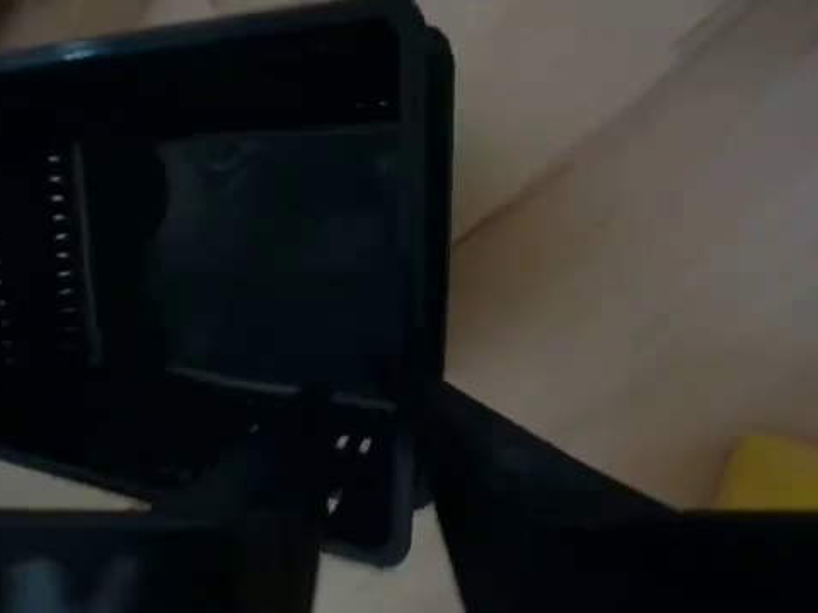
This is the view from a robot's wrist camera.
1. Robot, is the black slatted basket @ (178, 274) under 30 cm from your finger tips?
Yes
